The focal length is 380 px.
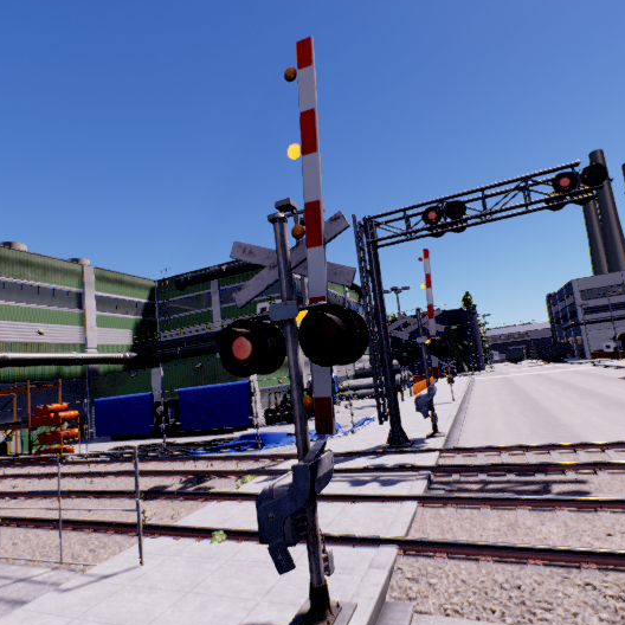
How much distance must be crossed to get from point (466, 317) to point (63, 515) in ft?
234

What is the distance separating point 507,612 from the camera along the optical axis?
4.39m

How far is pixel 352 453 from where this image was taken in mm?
13020

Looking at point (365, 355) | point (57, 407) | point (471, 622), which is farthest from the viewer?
point (365, 355)

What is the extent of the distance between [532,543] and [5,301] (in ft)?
115

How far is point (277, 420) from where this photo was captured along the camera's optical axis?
2604cm

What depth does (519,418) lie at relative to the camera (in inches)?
687

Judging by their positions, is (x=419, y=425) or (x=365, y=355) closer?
(x=419, y=425)

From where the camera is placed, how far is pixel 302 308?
4826 millimetres

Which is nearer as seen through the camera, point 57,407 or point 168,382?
point 57,407

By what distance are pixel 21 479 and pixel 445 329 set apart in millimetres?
65361

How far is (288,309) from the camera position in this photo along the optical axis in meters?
4.88

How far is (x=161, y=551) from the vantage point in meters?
7.22

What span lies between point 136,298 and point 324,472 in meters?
39.1

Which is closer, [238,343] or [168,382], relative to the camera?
[238,343]

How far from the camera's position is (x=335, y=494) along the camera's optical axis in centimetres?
868

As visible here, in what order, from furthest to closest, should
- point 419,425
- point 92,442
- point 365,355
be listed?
point 365,355, point 92,442, point 419,425

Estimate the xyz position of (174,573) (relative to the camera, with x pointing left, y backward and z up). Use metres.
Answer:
(2.27, -6.24, -4.33)

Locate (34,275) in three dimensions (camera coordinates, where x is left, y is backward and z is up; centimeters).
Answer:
(2164, -3119, 283)

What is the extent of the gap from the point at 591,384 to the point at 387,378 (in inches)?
922

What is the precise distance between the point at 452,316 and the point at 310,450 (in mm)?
71067

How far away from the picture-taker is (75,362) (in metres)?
31.3

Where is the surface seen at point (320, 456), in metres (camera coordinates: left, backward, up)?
(-0.11, -4.78, -1.85)
